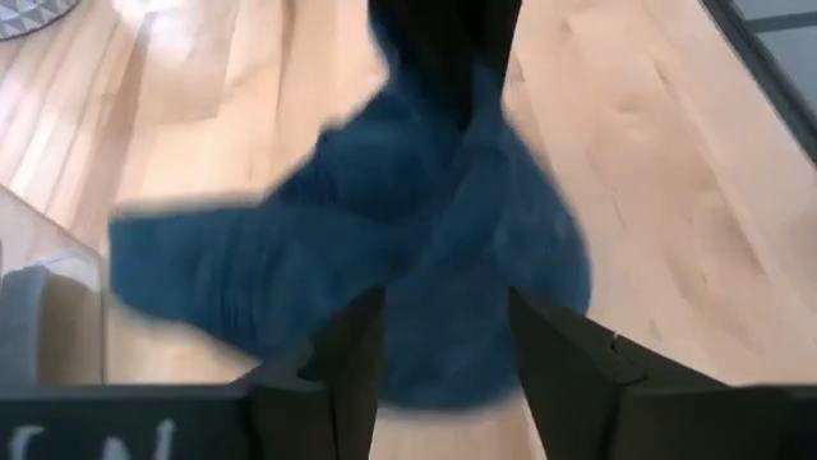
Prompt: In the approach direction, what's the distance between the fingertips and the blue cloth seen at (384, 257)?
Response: 8.9 cm

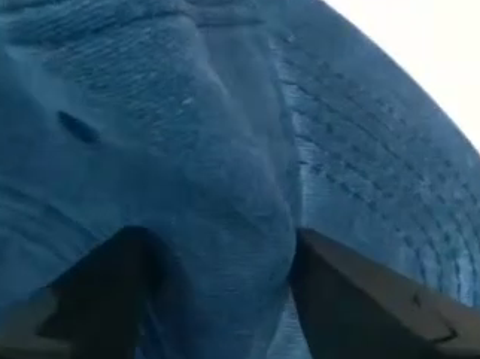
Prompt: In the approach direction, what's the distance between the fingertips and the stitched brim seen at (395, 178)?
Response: 0.9 cm

